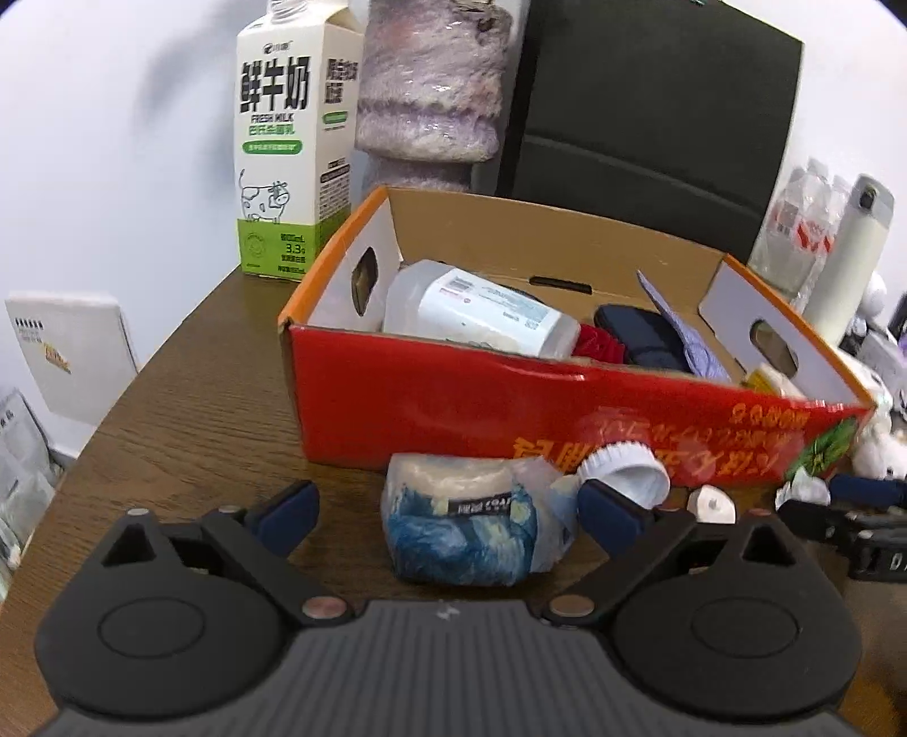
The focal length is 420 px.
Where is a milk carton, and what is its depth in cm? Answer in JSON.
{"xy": [300, 55], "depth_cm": 20.4}
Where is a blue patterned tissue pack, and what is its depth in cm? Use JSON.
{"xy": [461, 520], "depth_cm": 14.0}
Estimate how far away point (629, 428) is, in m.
0.158
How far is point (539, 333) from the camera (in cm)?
16.7
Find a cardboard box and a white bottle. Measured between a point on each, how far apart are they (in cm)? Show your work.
Cardboard box: at (369, 395), depth ≈ 15.1 cm
White bottle: at (436, 300), depth ≈ 17.8 cm
Gap across the image ≈ 4.5 cm
Depth gap = 17.8 - 15.1 = 2.7 cm
Distance = √(gap across the image² + depth gap²) = √(4.5² + 2.7²) = 5.2 cm
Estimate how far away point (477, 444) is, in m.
0.166
